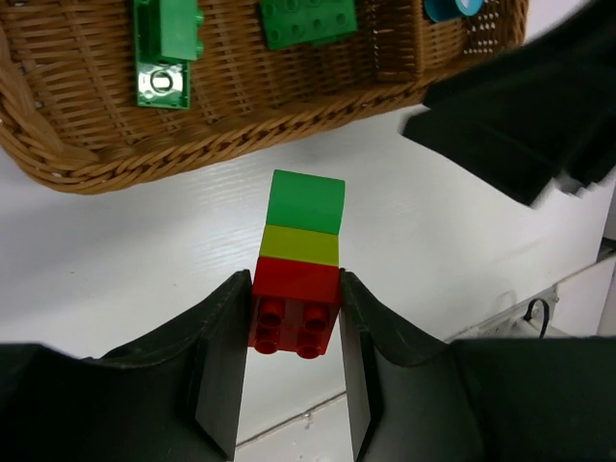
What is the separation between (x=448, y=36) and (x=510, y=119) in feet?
0.714

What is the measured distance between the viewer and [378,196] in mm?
382

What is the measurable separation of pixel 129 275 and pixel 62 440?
0.266m

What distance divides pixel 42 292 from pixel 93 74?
0.150 metres

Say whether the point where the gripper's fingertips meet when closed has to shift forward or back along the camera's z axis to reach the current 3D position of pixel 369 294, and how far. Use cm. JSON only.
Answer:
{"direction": "back", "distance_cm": 3.3}

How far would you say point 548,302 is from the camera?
24.95 inches

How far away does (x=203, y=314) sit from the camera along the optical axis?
99mm

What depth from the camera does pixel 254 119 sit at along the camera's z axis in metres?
0.253

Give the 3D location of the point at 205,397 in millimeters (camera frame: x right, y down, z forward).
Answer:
(-23, 36, 80)

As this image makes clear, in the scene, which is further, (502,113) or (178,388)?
(502,113)

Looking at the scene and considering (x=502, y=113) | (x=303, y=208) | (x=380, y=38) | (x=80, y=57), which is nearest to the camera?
(x=303, y=208)

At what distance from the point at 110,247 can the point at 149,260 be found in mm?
29

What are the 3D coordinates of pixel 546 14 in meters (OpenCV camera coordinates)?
(0.270, -0.249, 0.429)

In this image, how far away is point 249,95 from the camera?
0.918 feet

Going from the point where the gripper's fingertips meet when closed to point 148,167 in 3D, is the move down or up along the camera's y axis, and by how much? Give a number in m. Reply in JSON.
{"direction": "up", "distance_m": 0.054}

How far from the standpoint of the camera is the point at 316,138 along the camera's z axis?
32.7 centimetres

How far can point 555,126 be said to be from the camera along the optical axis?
0.573 feet

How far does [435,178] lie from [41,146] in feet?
1.169

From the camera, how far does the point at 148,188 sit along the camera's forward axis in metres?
0.271

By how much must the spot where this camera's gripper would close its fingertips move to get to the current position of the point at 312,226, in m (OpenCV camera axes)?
(0.007, -0.021, 0.012)

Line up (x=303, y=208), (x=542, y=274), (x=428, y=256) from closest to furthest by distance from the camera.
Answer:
1. (x=303, y=208)
2. (x=428, y=256)
3. (x=542, y=274)

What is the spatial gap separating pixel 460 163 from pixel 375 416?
0.168m

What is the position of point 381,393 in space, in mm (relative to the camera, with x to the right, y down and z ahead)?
(12, 28, 66)

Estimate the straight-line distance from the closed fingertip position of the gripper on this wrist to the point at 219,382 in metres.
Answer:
0.061

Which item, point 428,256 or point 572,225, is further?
point 572,225

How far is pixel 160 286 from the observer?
29.7cm
